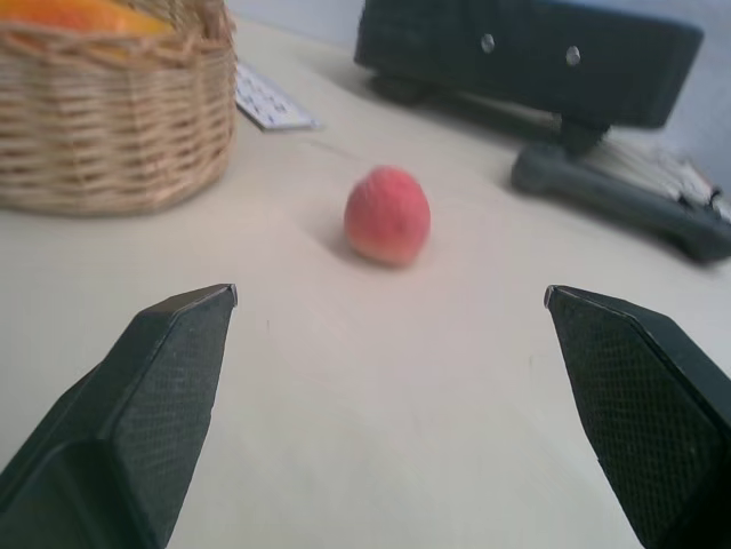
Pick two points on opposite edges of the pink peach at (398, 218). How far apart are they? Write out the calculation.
Actual size ≈ 5.7 cm
Edges: (348, 200), (429, 230)
Size in pixels = √((429 − 348)² + (230 − 200)²) = 86 px
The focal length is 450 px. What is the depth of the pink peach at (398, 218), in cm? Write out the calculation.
Depth = focal length × actual size / size in pixels = 450 × 5.7 / 86 = 29.8 cm
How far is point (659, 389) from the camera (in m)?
0.065
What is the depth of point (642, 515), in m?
0.067
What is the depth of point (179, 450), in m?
0.070
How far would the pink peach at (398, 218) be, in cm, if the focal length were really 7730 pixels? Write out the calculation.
Depth = focal length × actual size / size in pixels = 7730 × 5.7 / 86 = 512.3 cm
